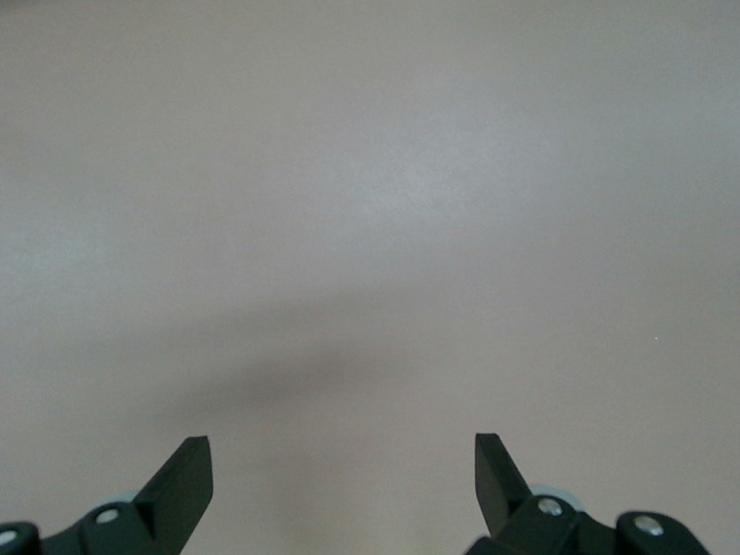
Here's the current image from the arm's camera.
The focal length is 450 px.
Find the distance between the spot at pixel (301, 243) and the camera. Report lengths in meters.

0.605 meters.

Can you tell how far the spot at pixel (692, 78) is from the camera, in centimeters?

59.0 centimeters.

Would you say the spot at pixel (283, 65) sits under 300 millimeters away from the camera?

Nope

